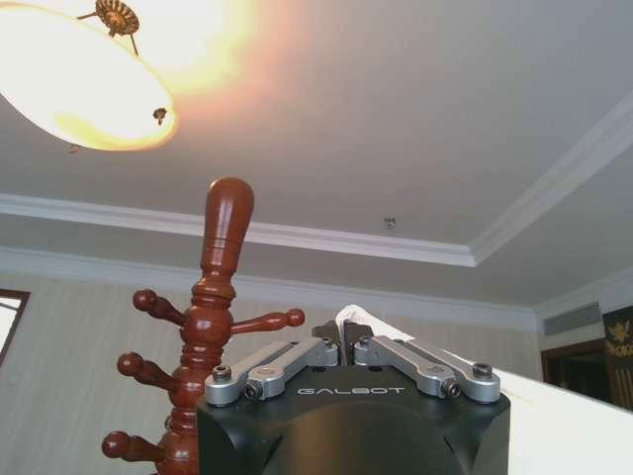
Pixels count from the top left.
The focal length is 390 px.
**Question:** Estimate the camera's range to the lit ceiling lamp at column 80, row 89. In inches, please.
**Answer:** 44.3 in.

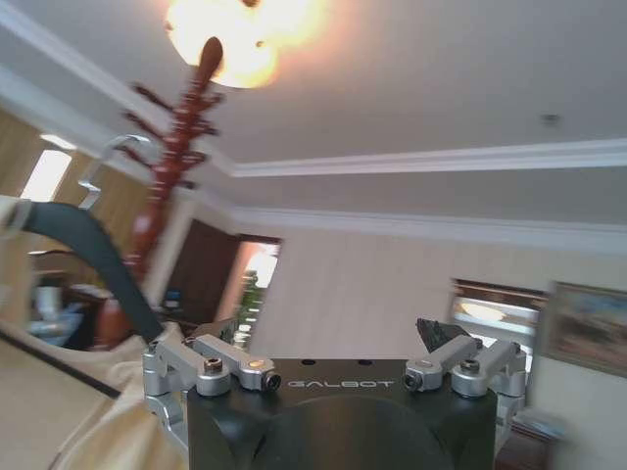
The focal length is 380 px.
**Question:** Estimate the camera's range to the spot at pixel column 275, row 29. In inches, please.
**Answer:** 87.7 in.

